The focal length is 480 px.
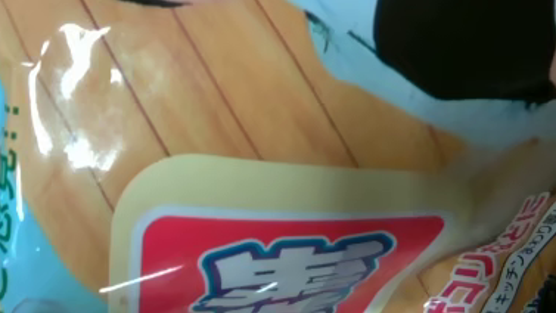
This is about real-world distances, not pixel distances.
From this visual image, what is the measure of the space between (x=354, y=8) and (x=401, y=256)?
0.036 metres

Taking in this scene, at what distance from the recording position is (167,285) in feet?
0.209

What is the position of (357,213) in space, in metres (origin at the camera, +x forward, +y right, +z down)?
(0.062, 0.010, 0.007)

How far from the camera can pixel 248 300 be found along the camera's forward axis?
6.8cm

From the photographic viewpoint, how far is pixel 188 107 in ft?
0.182

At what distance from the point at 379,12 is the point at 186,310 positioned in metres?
0.046

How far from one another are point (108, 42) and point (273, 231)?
0.030m

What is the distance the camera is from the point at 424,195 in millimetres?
62

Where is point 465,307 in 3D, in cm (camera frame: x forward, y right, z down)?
(8.6, 3.4, 2.7)

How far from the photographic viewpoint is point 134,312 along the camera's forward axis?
0.065 metres

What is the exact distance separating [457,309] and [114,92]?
0.069 meters

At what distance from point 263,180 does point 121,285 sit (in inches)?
0.90

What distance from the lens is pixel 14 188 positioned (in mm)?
59

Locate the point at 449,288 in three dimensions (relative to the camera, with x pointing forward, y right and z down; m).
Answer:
(0.084, 0.030, 0.023)

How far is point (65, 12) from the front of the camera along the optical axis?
0.055 metres

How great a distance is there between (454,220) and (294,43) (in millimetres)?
34

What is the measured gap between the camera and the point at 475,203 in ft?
0.213

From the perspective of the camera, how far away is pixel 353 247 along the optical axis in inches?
2.57
